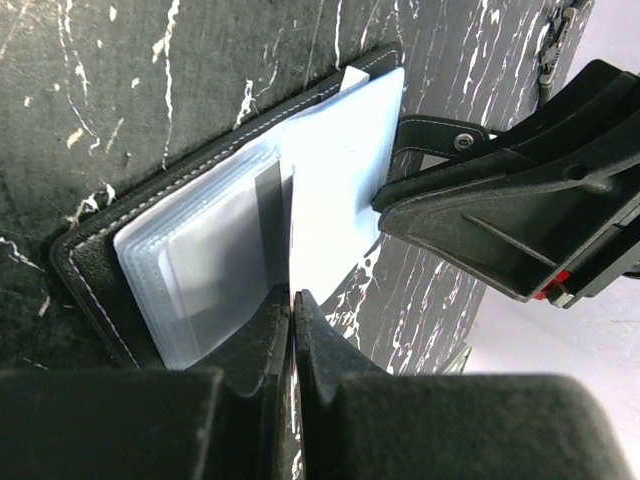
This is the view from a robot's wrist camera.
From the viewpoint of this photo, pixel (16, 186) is 86 millimeters away.
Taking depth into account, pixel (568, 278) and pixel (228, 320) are 164 millimeters apart.
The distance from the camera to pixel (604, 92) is 194 millimeters.
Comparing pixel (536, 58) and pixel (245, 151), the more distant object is pixel (536, 58).
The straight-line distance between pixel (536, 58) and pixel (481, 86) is 157 millimeters.
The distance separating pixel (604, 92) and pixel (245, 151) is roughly 164 millimeters.
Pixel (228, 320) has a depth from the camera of 140 millimeters.
